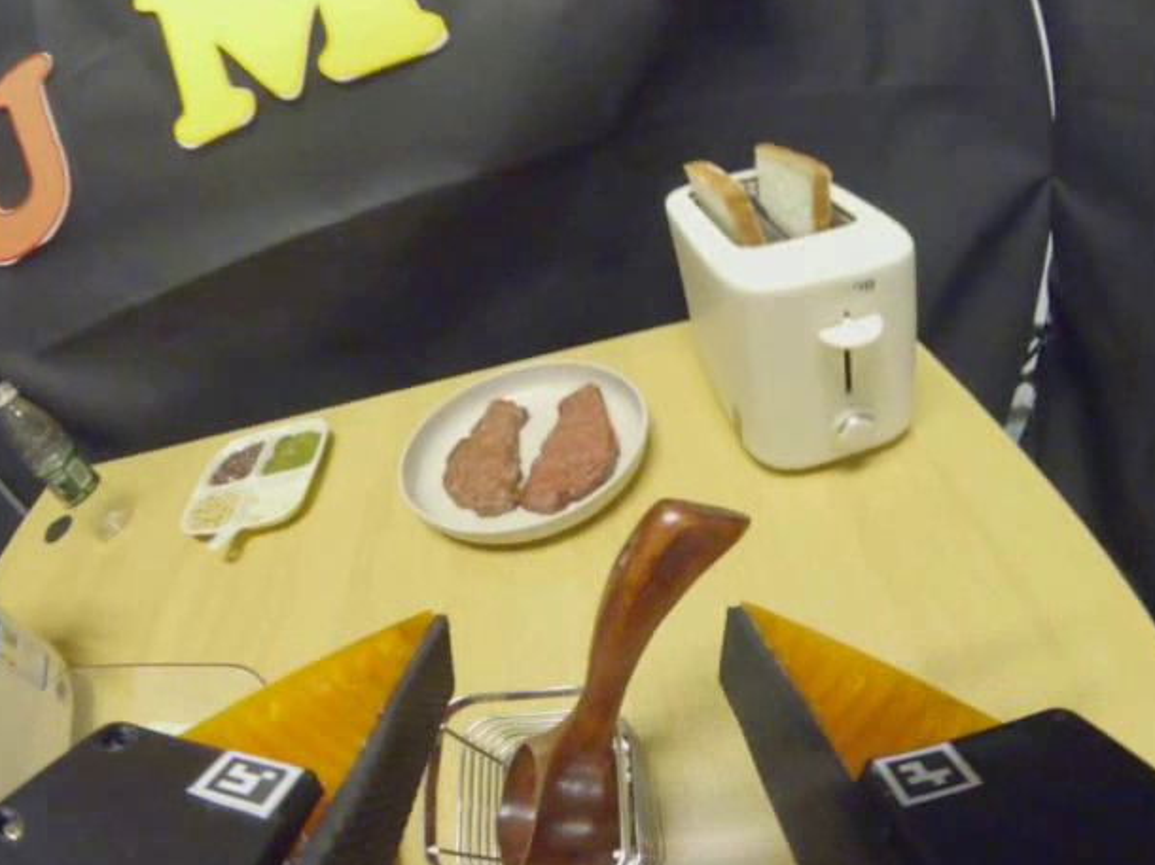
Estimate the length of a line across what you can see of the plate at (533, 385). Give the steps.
True size ≈ 20.2 cm
Edge pixels: (399, 485), (647, 423)
Size in the image = √((647 - 399)² + (485 - 423)²) = 256 px
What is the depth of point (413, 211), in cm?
66.6
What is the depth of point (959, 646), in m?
0.238
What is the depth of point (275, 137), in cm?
60.7
